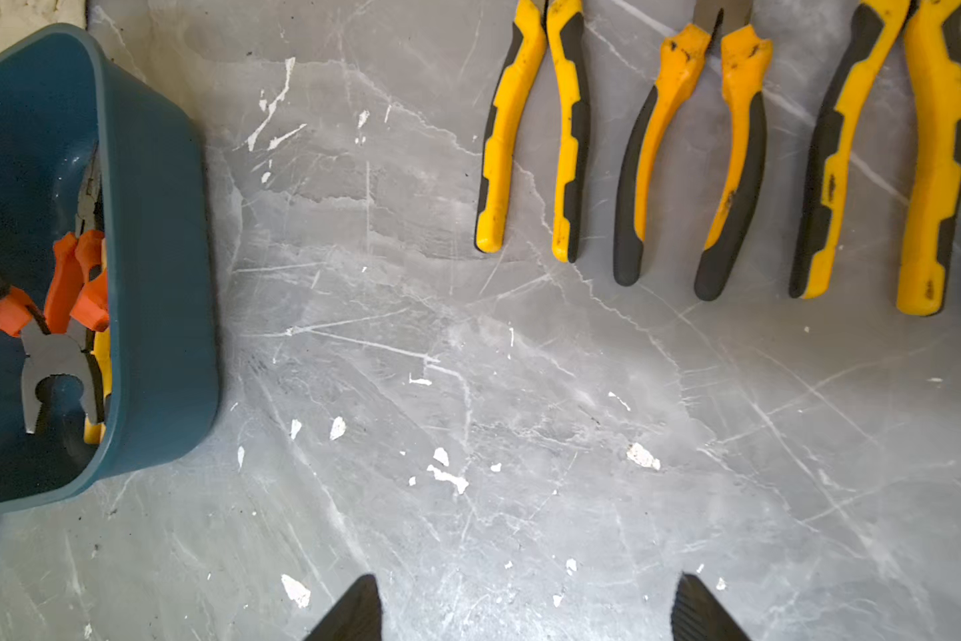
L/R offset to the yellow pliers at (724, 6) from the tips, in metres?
0.088 right
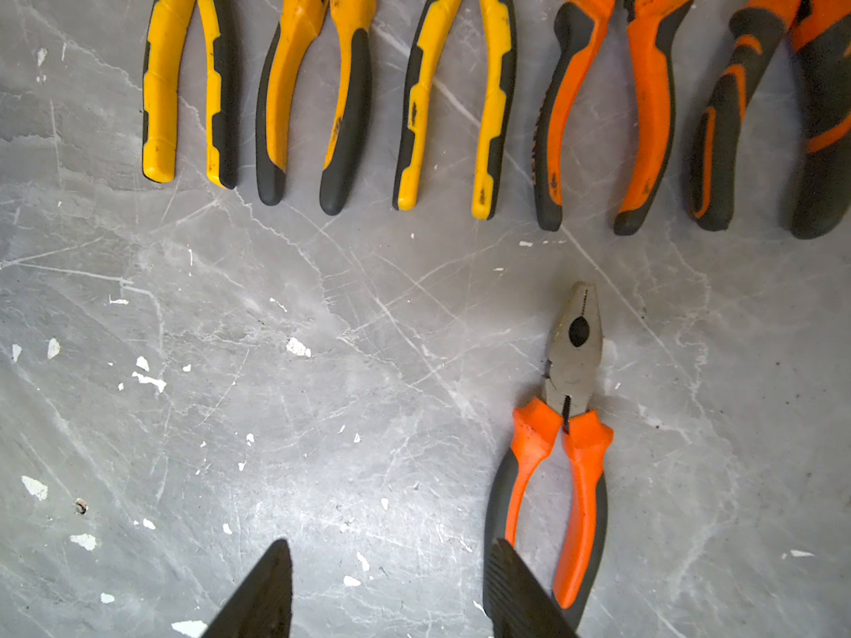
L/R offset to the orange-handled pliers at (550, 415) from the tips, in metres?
0.078 right
